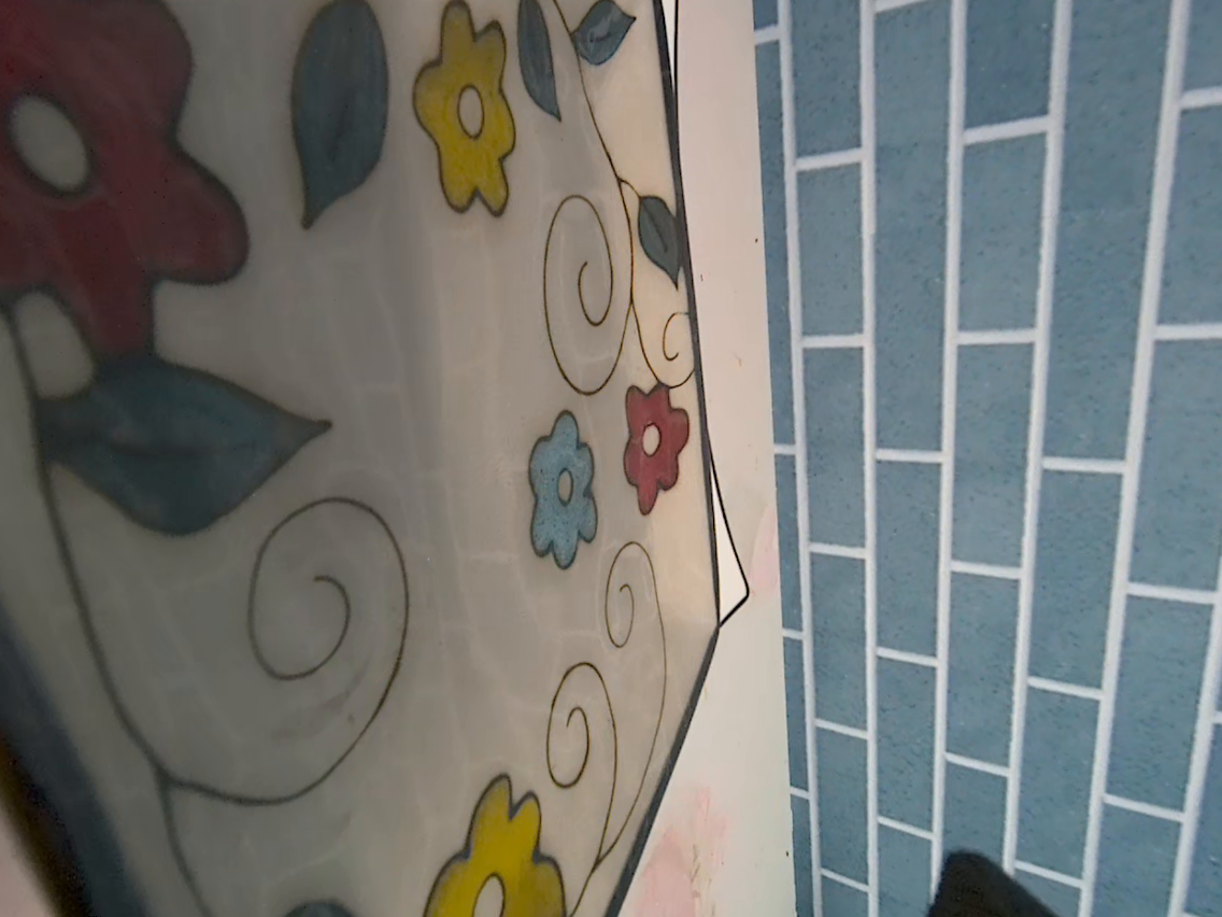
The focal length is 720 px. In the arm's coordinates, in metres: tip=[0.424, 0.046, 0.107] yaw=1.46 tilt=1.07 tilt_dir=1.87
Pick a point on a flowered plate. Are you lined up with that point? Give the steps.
Flowered plate: at (151, 95)
Spot straight below the gripper: (328, 764)
Gap right in the image: about -0.025 m
Gap up in the image: about 0.092 m
Image right, in the arm's axes = (cos(yaw), sin(yaw)) = (cos(1.46), sin(1.46)) = (0.111, 0.994)
Image up, in the arm's axes = (-sin(yaw), cos(yaw)) = (-0.994, 0.111)
Move = gap right * image right + gap up * image up = -0.025 * (0.111, 0.994) + 0.092 * (-0.994, 0.111) = (-0.094, -0.015) m
New position = tip + move = (0.424, 0.046) + (-0.094, -0.015) = (0.330, 0.031) m
Length of the move = sqrt((-0.094)^2 + (-0.015)^2) = 0.095 m
Lined up (within 0.02 m)? 0.095 >= 0.02, so no
